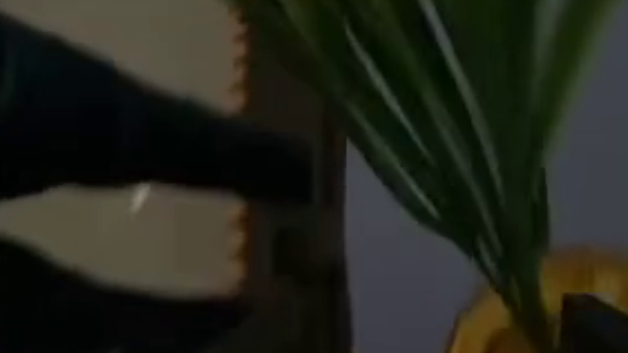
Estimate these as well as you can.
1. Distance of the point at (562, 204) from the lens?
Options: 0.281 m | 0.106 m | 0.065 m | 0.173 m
0.281 m
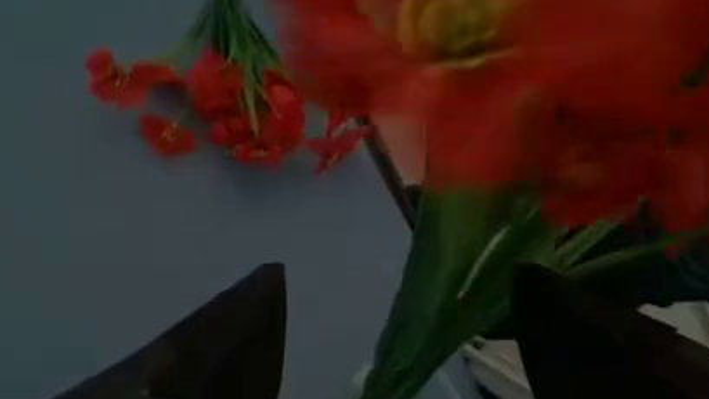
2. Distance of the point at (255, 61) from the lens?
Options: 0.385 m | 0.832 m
0.385 m
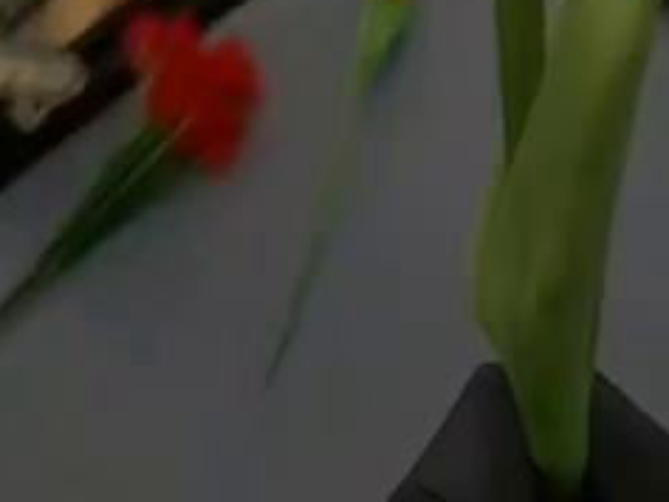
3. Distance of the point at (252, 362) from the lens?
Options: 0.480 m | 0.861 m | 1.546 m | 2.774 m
0.480 m
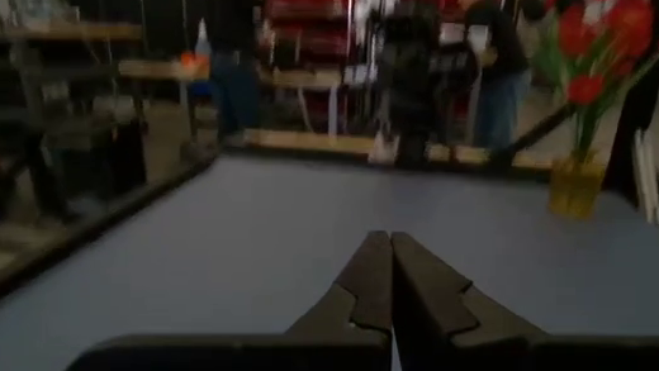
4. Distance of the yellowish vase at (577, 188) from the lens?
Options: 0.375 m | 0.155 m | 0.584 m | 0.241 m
0.584 m
